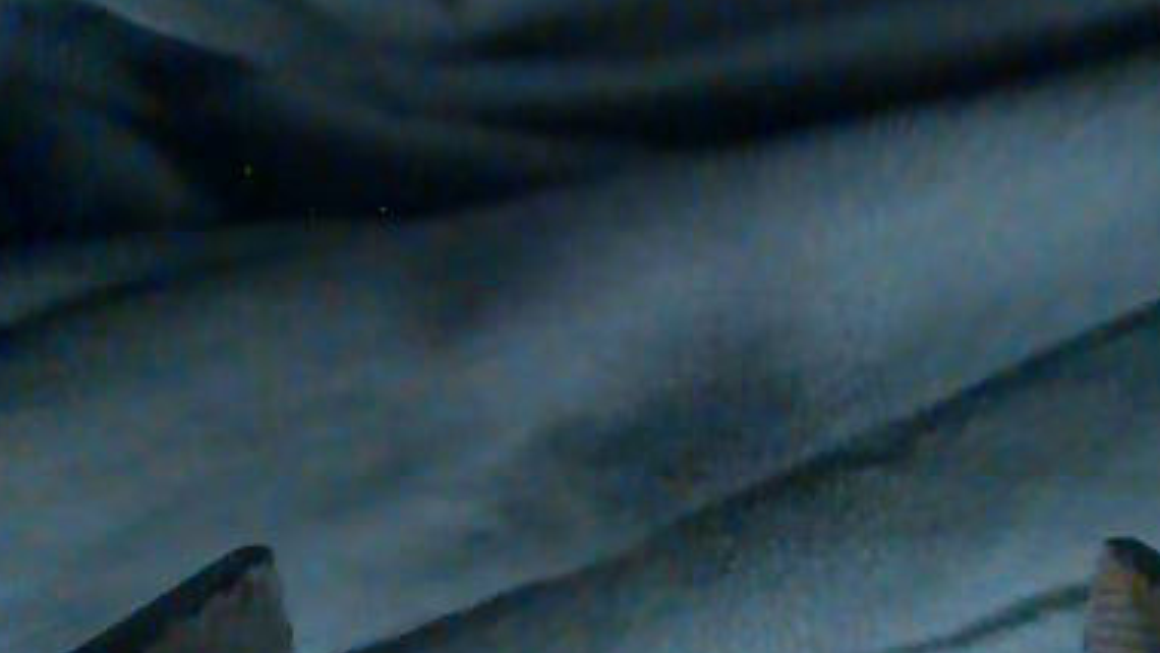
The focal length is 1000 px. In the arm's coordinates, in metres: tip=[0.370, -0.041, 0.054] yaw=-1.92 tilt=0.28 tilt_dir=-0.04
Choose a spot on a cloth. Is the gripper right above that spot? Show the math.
Cloth: pixel (981, 35)
Going straight down, the gripper lands at: (724, 391)
Offset right in the image ~ 0.036 m
Offset up in the image ~ 0.055 m
Image right, in the arm's axes = (cos(yaw), sin(yaw)) = (cos(-1.92), sin(-1.92)) = (-0.342, -0.940)
Image up, in the arm's axes = (-sin(yaw), cos(yaw)) = (0.940, -0.342)
Move = offset right * image right + offset up * image up = 0.036 * (-0.342, -0.940) + 0.055 * (0.940, -0.342) = (0.039, -0.053) m
Target = tip + move = (0.370, -0.041) + (0.039, -0.053) = (0.409, -0.094) m
Distance to move = sqrt(0.039**2 + (-0.053)**2) = 0.066 m
Lined up (within 0.02 m)? 0.066 >= 0.02, so no
